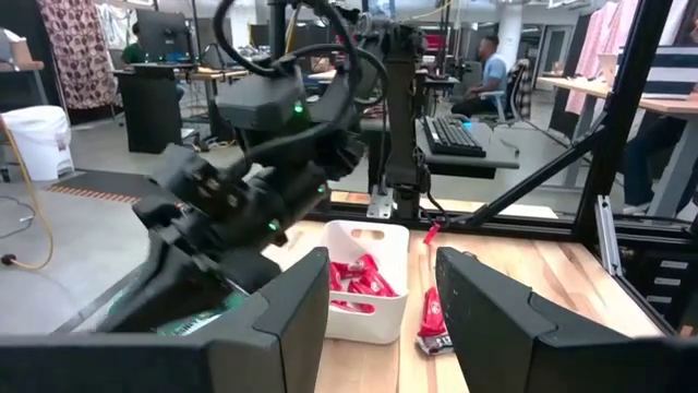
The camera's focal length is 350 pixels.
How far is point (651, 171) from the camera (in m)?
2.314
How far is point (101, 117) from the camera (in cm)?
539.7
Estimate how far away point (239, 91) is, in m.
0.276
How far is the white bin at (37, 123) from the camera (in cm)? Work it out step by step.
Physical size ≈ 62.2 cm
Edge pixels: (30, 107), (60, 172)
Size in the image = √((60 − 30)² + (172 − 107)²) = 72 px
Depth = focal length × physical size ÷ size in the image = 350 × 62.2 ÷ 72 = 302.4 cm
